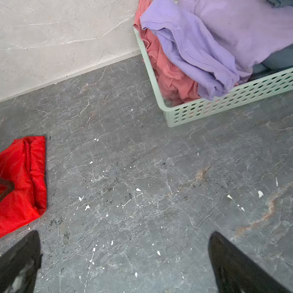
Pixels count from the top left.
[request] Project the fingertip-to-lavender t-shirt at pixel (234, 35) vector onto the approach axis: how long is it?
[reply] 290 mm.
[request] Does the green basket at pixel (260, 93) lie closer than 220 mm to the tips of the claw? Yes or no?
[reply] No.
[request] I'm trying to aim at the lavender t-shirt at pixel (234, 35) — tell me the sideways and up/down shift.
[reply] Right: 201 mm / up: 111 mm.
